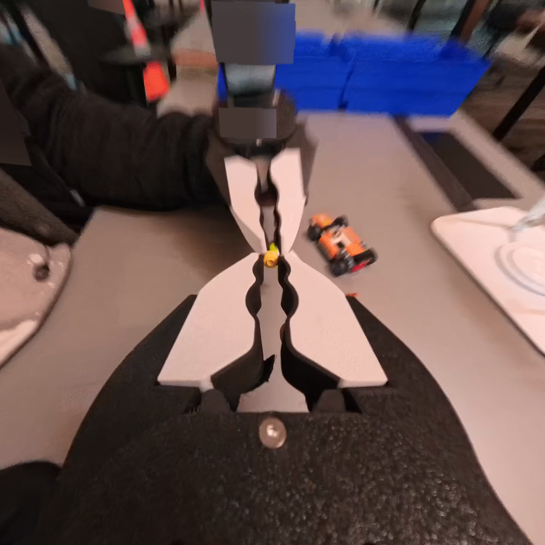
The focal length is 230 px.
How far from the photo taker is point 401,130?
53.4 centimetres

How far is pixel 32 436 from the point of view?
18.7 cm

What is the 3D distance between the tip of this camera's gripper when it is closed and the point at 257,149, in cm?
12.3

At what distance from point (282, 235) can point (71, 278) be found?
26.5 cm

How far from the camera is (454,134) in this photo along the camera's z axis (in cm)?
53.1

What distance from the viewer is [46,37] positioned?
283.2cm

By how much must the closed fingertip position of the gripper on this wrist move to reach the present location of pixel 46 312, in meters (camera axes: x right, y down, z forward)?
(-0.247, 0.052, 0.106)

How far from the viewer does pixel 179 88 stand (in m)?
0.639

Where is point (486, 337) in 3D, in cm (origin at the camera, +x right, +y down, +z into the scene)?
(23.2, 7.1, 24.8)

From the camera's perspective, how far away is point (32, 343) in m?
0.231

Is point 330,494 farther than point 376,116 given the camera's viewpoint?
No

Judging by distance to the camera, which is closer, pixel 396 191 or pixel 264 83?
pixel 264 83

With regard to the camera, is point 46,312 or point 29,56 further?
point 29,56

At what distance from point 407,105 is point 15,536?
848mm

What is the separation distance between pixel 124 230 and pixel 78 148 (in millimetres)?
113

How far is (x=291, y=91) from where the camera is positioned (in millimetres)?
525

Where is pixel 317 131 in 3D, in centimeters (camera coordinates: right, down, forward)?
(10.3, -32.2, 52.1)

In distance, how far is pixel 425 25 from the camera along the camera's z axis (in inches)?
144.79

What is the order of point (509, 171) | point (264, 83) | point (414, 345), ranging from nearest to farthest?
point (264, 83)
point (414, 345)
point (509, 171)

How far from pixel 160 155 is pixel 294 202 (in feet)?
0.691

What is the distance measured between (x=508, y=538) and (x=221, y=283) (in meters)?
0.098

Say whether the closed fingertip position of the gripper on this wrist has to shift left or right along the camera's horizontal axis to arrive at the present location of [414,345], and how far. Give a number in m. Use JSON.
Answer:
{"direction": "right", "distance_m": 0.150}

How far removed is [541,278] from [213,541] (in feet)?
1.389

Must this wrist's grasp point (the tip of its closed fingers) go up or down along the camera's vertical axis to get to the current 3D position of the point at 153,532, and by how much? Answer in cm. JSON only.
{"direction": "down", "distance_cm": 5.1}

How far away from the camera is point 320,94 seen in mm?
530

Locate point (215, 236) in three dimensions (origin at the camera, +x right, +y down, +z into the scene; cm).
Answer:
(-8.1, -5.2, 32.4)

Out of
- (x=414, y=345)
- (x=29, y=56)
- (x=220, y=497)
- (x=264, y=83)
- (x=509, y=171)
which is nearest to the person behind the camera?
(x=220, y=497)
